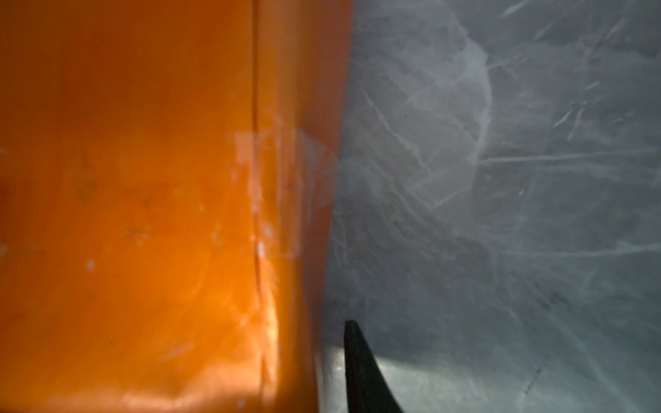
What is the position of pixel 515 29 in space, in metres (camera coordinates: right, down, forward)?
(0.086, -0.072, 0.104)

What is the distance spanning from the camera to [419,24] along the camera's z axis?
0.365 ft

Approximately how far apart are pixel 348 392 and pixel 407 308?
45mm

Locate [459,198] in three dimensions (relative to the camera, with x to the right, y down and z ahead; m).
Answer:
(0.063, -0.001, 0.107)

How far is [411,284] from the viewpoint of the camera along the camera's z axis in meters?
0.11

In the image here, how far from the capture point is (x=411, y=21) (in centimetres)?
11.2

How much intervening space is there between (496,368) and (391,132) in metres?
0.11

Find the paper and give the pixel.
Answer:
[143, 214]

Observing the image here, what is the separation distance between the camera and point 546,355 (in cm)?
10.0

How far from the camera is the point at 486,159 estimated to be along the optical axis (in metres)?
0.10

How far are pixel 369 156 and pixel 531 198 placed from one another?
0.238 feet

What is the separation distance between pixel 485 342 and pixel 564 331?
3.1 centimetres

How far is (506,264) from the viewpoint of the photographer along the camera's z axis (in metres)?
0.10

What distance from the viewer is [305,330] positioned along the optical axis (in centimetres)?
6.4

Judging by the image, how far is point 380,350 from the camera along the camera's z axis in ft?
0.37
